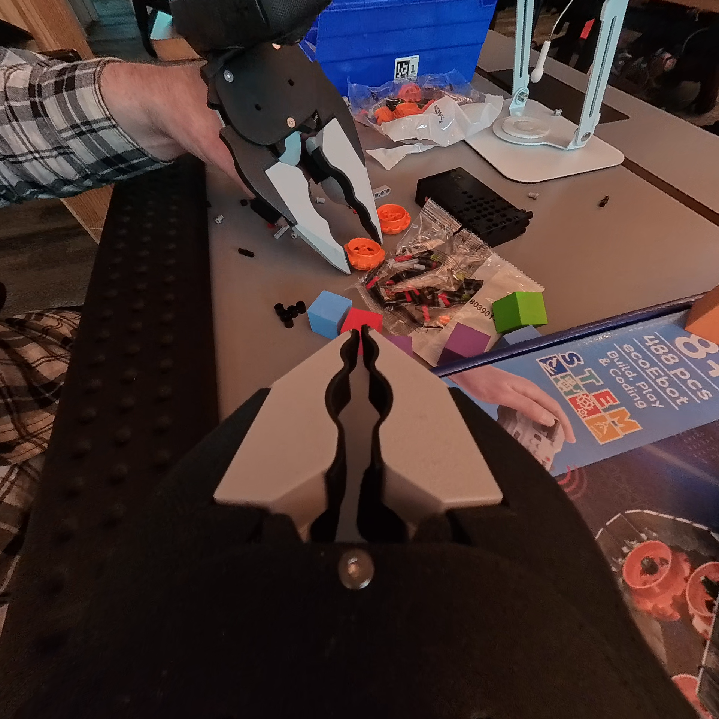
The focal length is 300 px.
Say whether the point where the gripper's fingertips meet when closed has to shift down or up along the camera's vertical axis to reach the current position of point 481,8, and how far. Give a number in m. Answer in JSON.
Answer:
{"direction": "up", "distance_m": 0.510}

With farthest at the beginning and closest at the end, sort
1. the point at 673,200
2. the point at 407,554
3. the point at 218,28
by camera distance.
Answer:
1. the point at 673,200
2. the point at 218,28
3. the point at 407,554

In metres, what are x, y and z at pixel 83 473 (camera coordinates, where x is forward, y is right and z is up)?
(0.170, -0.156, -0.064)

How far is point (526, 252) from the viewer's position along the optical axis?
0.29 metres

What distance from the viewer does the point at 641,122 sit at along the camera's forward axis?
441mm

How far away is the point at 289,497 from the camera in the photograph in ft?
0.21

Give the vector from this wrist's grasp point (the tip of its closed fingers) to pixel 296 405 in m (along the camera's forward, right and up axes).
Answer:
(-0.065, -0.019, -0.028)

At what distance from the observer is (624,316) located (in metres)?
0.17

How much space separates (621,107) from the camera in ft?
1.55

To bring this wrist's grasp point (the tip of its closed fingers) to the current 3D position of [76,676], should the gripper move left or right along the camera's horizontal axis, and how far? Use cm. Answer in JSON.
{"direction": "left", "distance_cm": 3.9}

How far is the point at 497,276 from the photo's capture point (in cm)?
25.9

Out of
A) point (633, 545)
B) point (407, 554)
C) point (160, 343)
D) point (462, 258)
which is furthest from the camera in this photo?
point (462, 258)

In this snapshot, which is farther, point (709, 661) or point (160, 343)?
point (160, 343)

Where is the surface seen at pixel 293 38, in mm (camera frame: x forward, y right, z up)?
(150, -33, 159)

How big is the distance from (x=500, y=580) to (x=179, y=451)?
7.09 inches

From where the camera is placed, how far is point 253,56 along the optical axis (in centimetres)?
19.2

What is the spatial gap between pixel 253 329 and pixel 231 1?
180 mm

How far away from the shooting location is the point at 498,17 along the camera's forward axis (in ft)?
9.71

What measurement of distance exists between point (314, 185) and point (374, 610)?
1.342ft

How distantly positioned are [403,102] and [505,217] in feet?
0.99

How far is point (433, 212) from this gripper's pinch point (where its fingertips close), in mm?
183

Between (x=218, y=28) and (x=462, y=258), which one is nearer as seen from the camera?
(x=218, y=28)

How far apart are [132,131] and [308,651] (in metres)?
0.36

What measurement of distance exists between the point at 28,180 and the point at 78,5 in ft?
19.76

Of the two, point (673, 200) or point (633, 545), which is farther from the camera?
point (673, 200)

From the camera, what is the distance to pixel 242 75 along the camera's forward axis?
19.2 cm

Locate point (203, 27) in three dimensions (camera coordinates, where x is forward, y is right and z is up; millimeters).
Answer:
(165, -86, 182)
